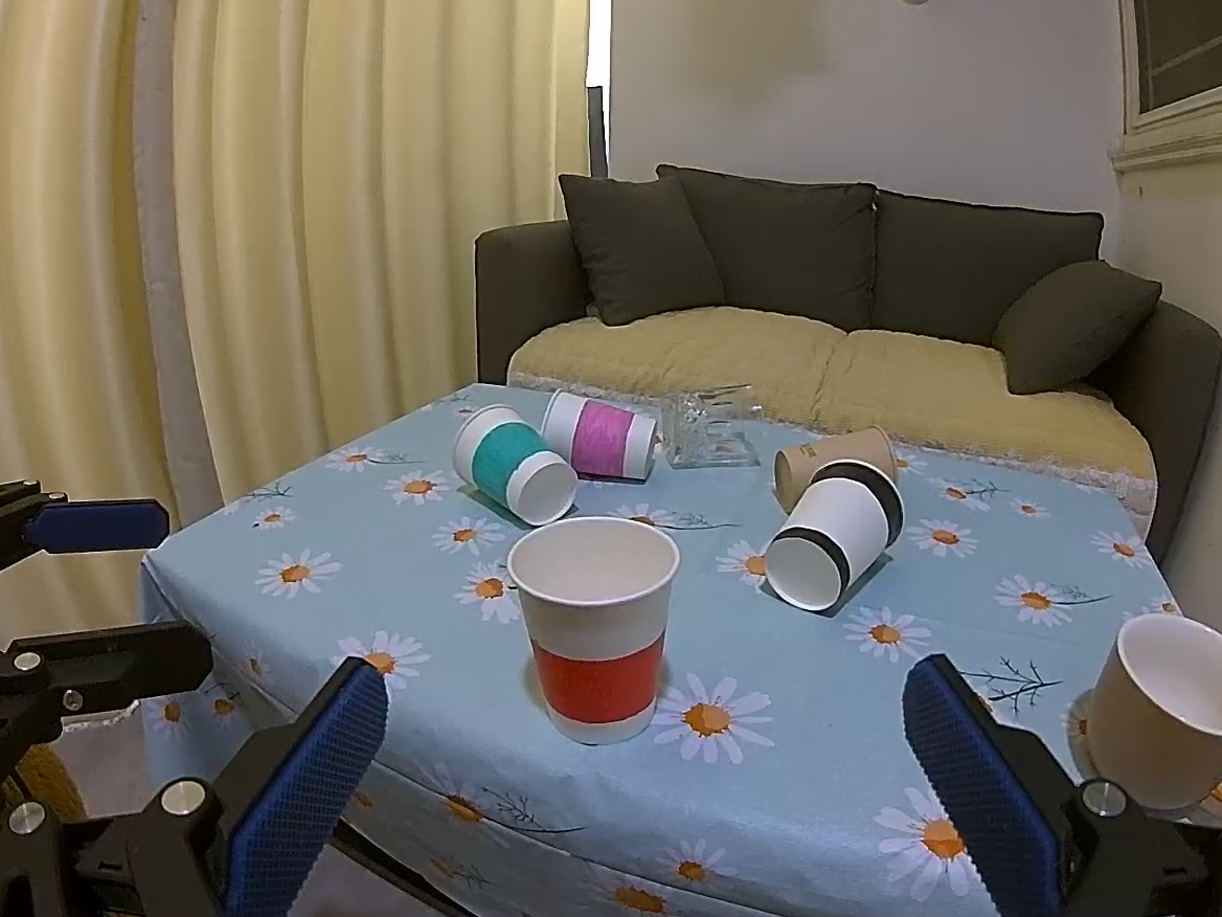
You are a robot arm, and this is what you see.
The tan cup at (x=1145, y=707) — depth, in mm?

I'd say 207 millimetres.

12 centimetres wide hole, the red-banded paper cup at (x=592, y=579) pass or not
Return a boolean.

true

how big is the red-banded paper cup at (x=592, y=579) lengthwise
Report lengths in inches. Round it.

That's around 4 inches.

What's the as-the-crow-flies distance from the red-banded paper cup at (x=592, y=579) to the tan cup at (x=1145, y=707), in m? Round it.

Around 0.26 metres.

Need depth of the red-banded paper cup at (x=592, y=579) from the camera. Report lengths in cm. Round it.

28 centimetres.

